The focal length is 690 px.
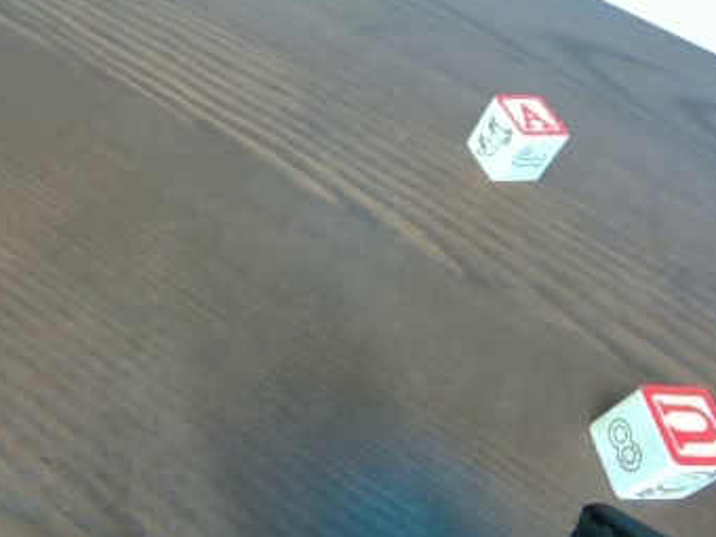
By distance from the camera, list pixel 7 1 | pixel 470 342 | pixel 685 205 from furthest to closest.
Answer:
pixel 685 205 > pixel 7 1 > pixel 470 342

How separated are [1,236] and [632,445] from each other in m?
0.240

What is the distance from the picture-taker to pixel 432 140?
363 mm

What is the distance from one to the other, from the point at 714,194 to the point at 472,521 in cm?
27.7

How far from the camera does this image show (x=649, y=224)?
38.0 centimetres

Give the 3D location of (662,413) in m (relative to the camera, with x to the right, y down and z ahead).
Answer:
(0.104, 0.051, 0.254)

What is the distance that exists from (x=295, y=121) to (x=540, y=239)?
129 mm

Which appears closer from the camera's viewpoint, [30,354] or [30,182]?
[30,354]

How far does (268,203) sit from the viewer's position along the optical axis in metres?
0.293

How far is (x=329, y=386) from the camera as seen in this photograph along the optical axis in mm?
245

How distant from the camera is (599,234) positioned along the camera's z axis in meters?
0.360

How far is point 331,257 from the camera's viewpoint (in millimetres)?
286

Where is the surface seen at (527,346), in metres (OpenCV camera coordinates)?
(0.068, 0.032, 0.293)

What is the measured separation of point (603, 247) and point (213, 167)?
0.629ft

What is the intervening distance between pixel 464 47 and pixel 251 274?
0.245m

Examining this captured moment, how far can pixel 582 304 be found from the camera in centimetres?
32.1

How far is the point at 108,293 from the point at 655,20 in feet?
1.596

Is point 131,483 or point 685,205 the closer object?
point 131,483

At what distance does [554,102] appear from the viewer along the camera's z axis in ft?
1.410

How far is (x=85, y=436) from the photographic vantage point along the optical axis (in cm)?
20.0

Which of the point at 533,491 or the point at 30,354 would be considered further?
the point at 533,491

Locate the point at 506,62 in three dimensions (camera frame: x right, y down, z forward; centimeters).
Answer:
(8.8, -12.6, 44.4)

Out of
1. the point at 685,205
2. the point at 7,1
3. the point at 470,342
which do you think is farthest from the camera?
the point at 685,205
